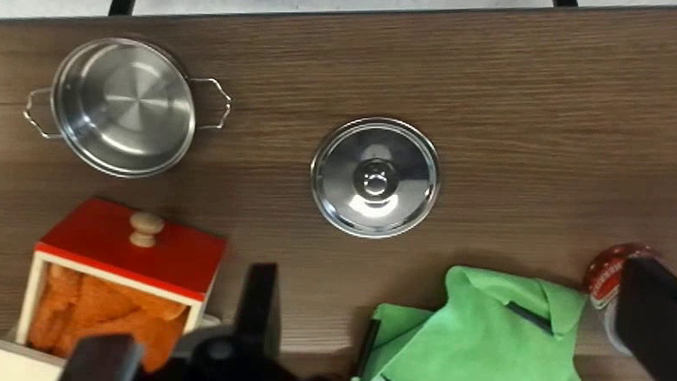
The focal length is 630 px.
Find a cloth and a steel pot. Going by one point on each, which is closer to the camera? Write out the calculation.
Cloth: pixel (492, 360), depth: about 53.9 cm
Steel pot: pixel (125, 108), depth: about 47.7 cm
Depths: 47.7 < 53.9
Closer to the camera: steel pot
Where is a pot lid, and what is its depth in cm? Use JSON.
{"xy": [376, 178], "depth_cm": 49.3}
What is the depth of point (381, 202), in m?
0.501
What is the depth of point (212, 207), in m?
0.517
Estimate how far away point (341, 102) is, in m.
0.477
